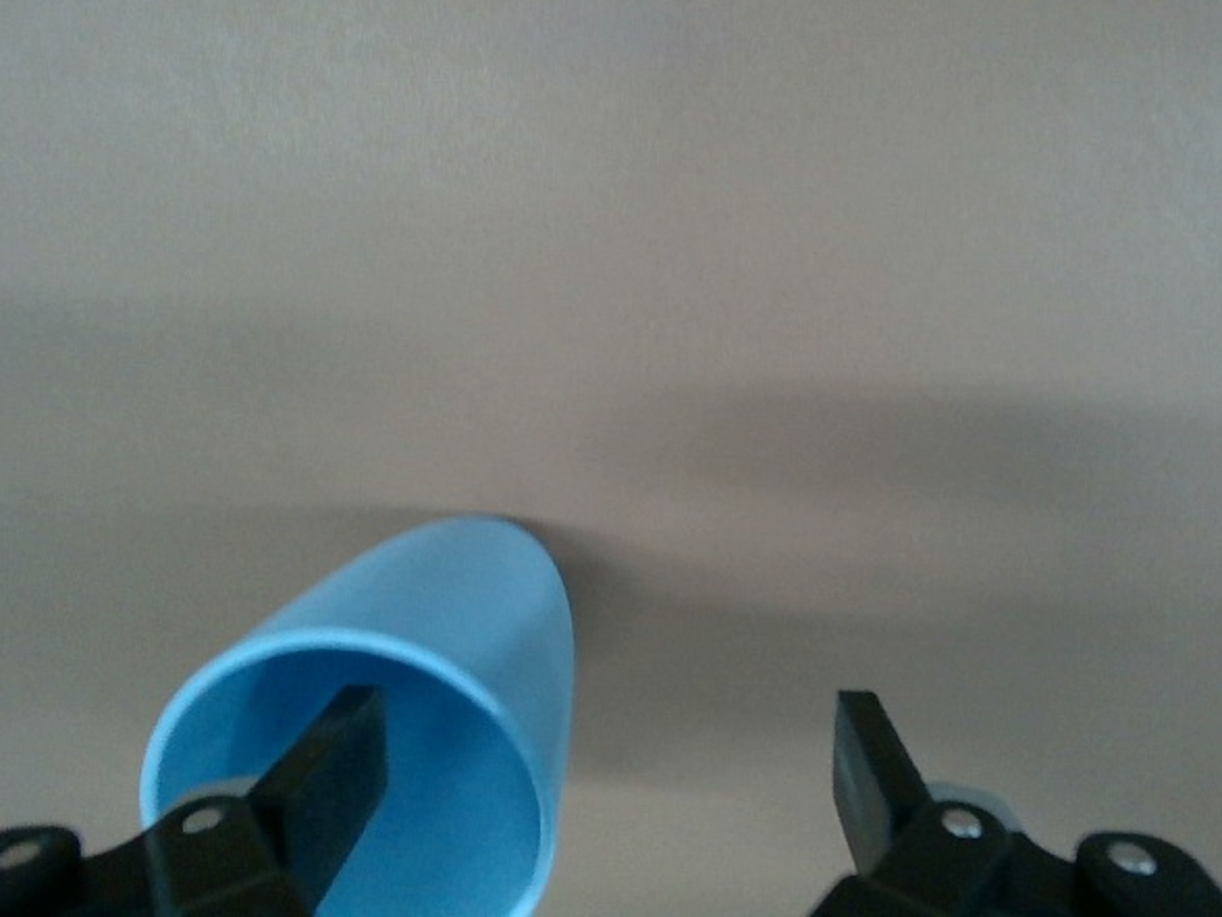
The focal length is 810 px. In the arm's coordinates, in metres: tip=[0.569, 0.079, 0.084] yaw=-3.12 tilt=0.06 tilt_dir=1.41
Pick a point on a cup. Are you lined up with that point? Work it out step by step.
Cup: pixel (449, 616)
Going straight down, the gripper lands at: (636, 560)
Error right in the image ≈ -0.036 m
Error up in the image ≈ 0.018 m (measured parallel to the ground, though from here the point appears below the landing spot)
Image right, in the arm's axes = (cos(yaw), sin(yaw)) = (cos(-3.12), sin(-3.12)) = (-1.000, -0.022)
Image up, in the arm's axes = (-sin(yaw), cos(yaw)) = (0.022, -1.000)
Move = error right × image right + error up × image up = -0.036 × (-1.000, -0.022) + 0.018 × (0.022, -1.000) = (0.036, -0.017) m
Goal = tip + move = (0.569, 0.079) + (0.036, -0.017) = (0.605, 0.062) m
Length of the move = √(0.036² + (-0.017)²) = 0.040 m
Lined up (within 0.02 m)? 0.040 ≥ 0.02, so no
